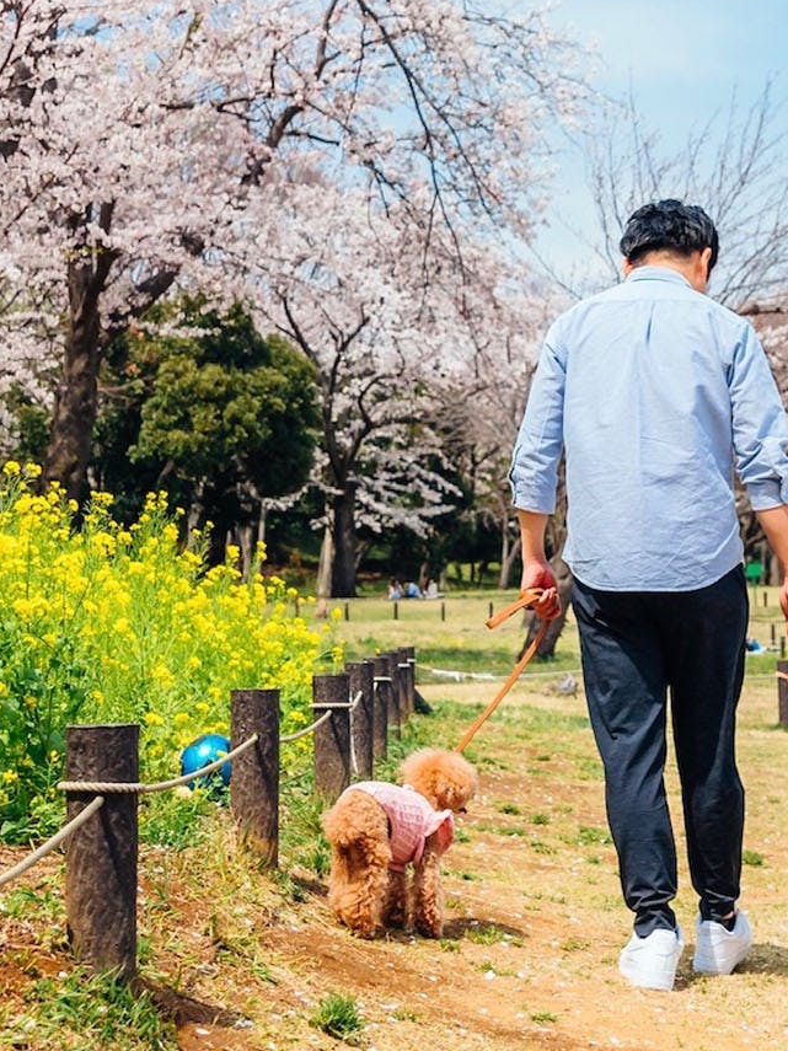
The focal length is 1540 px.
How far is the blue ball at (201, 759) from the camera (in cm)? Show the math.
Edge pixels: (205, 734), (205, 788)
Physical size ≈ 17.5 cm
Size in the image = 788 − 734 = 54 px
Depth = focal length × physical size / size in the image = 1540 × 17.5 / 54 = 499.1 cm
